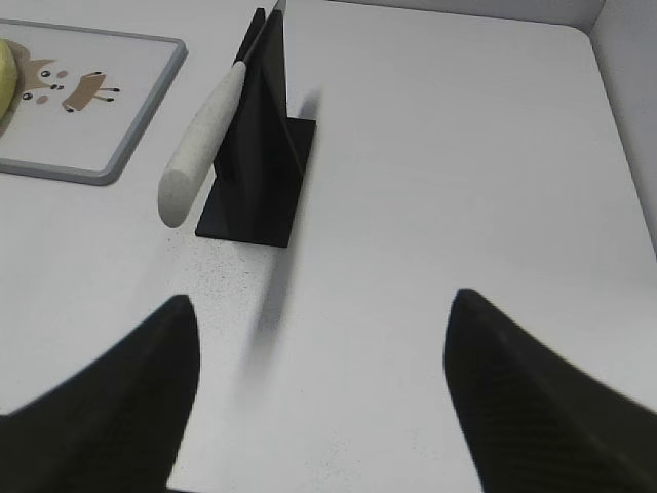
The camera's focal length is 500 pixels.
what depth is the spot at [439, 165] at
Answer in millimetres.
about 470 millimetres
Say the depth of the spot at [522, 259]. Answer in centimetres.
about 40.8 centimetres
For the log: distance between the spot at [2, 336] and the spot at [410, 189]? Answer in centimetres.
about 33.6 centimetres
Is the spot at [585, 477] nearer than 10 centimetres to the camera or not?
yep
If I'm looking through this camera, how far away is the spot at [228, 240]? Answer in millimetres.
about 414 millimetres
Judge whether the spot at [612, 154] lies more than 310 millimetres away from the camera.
yep
